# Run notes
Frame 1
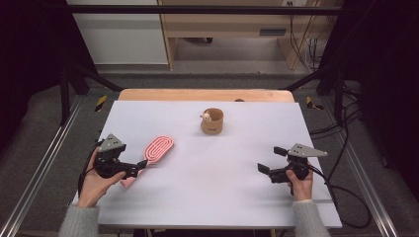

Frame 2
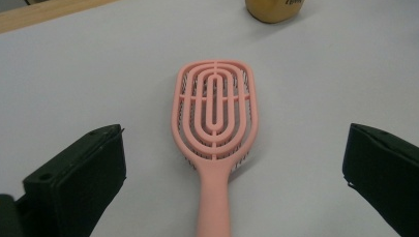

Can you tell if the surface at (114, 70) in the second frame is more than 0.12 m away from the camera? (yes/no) yes
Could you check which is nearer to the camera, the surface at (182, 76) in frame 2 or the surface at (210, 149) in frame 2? the surface at (210, 149) in frame 2
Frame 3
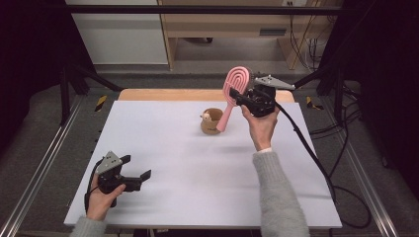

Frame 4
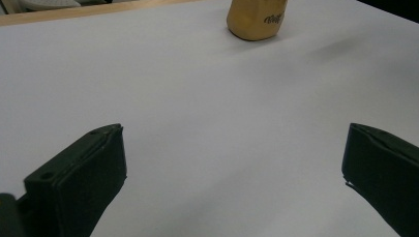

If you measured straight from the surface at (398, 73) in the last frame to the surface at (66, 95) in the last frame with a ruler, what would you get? 0.416 m
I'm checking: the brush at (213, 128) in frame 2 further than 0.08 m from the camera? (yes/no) yes
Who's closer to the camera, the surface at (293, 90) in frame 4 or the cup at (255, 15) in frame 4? the surface at (293, 90) in frame 4
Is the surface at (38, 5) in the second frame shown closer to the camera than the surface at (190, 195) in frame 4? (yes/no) no
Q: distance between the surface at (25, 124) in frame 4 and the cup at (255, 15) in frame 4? 0.287 m
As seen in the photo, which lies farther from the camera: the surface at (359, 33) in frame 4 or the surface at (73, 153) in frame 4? the surface at (359, 33) in frame 4
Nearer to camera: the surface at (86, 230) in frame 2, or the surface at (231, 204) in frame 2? the surface at (86, 230) in frame 2
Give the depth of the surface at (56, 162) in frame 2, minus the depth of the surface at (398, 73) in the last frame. -0.248 m
